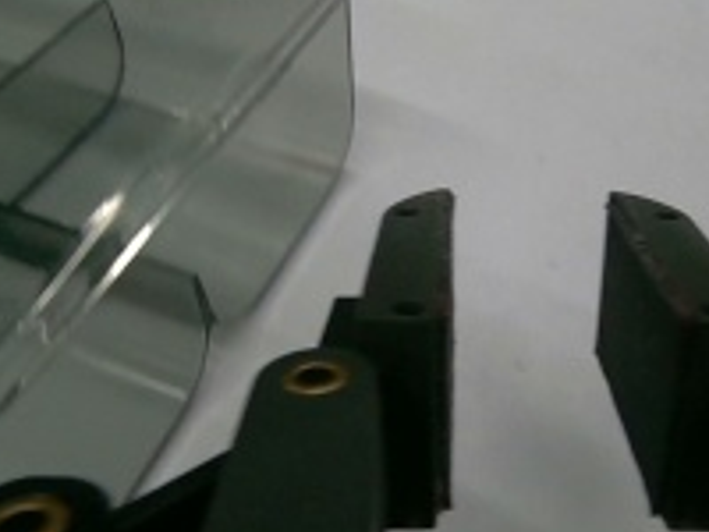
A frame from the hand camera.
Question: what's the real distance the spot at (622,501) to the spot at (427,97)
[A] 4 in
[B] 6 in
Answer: A

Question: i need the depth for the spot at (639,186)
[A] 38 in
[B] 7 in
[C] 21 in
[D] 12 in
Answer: B

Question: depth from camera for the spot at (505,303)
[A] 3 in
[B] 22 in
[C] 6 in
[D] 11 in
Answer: C

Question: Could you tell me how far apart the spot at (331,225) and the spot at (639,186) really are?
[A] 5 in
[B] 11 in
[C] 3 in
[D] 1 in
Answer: C

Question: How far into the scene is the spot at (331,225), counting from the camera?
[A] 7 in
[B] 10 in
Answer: A

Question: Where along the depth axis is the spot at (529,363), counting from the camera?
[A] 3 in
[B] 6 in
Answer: B

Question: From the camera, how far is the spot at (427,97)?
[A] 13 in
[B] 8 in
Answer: B

